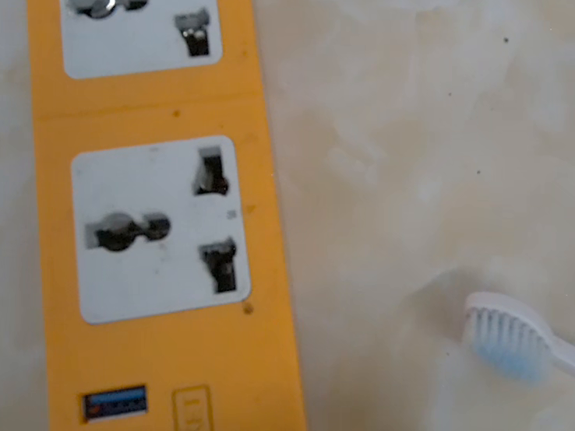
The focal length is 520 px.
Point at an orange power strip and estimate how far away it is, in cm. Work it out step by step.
Location: (171, 117)
Endpoints: (41, 281), (285, 262)
Apparent span = √((285 - 41)² + (281 - 262)²) = 245 px
Actual span ≈ 4.8 cm
Distance = focal length · actual span / apparent span = 520 · 4.8 / 245 = 10.2 cm
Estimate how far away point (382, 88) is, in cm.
14.8
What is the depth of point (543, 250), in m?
0.14
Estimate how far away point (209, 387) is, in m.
0.10
